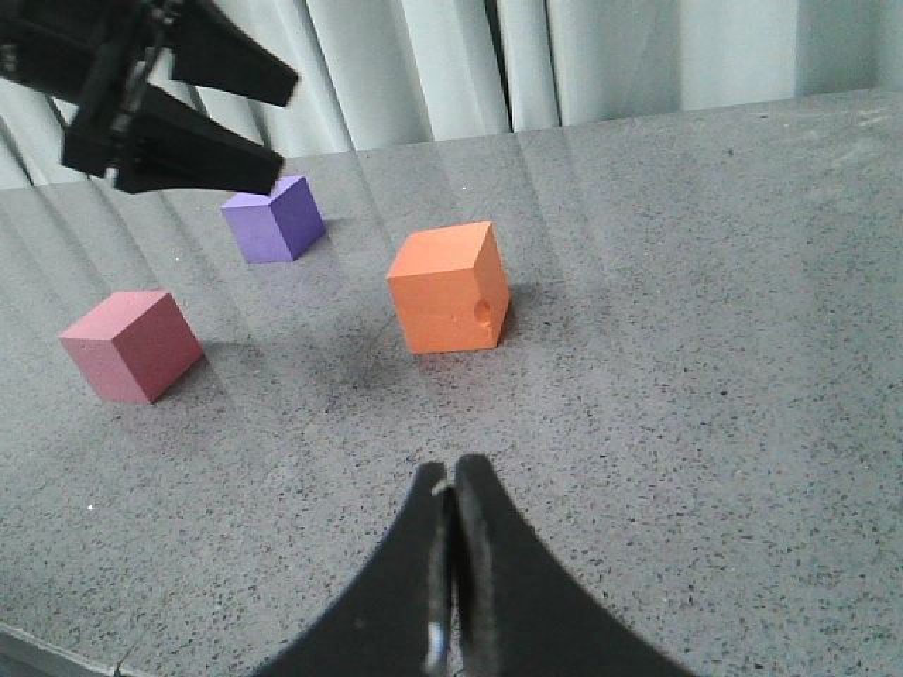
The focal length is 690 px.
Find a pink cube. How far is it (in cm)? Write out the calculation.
Location: (133, 344)
Endpoints: (87, 380), (181, 313)
Apparent size = √((181 - 87)² + (380 - 313)²) = 115 px
Actual size ≈ 8.1 cm
Depth = focal length × actual size / apparent size = 690 × 8.1 / 115 = 48.6 cm
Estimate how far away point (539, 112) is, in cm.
73.8
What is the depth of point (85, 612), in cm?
35.1
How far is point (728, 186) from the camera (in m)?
0.539
